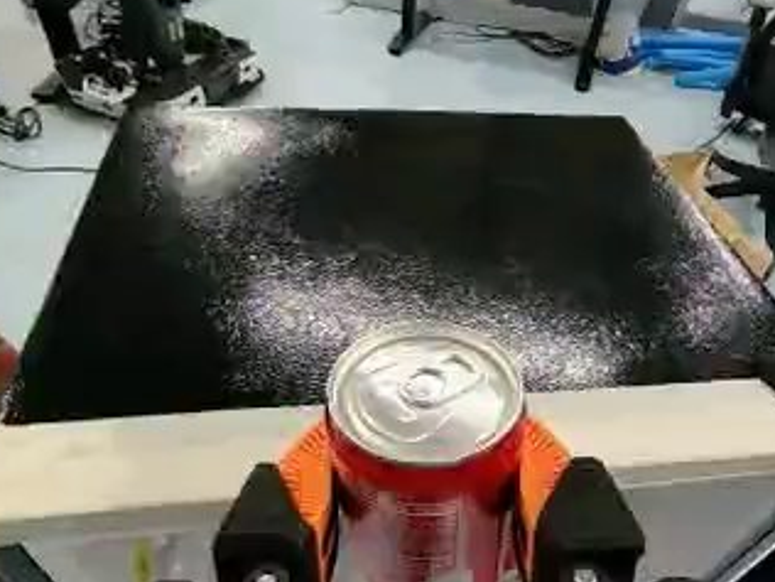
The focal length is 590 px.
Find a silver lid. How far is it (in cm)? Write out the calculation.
Pixel: (423, 394)
Edge pixels: (329, 394), (523, 394)
Apparent span = 523 - 329 = 194 px
Physical span: about 5.6 cm
Distance from the camera = focal length * physical span / apparent span = 590 * 5.6 / 194 = 17.0 cm
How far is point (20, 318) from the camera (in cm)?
138.7
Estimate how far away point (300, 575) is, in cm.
13.1
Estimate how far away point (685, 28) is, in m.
2.941
